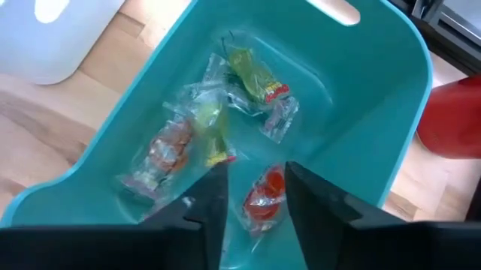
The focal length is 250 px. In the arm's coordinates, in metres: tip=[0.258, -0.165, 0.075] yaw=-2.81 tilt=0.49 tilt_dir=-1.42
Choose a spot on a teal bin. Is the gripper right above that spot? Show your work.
Teal bin: at (355, 68)
Where the gripper would land: (242, 170)
Error right in the picture: about 0.075 m
Error up in the picture: about 0.071 m
Picture right, in the arm's axes = (cos(yaw), sin(yaw)) = (cos(-2.81), sin(-2.81)) = (-0.946, -0.326)
Picture up, in the arm's axes = (-sin(yaw), cos(yaw)) = (0.326, -0.946)
Move = error right * picture right + error up * picture up = 0.075 * (-0.946, -0.326) + 0.071 * (0.326, -0.946) = (-0.048, -0.092) m
Goal = tip + move = (0.258, -0.165) + (-0.048, -0.092) = (0.210, -0.257) m
Length of the move = sqrt((-0.048)^2 + (-0.092)^2) = 0.104 m
Lined up (within 0.02 m)? 0.104 >= 0.02, so no
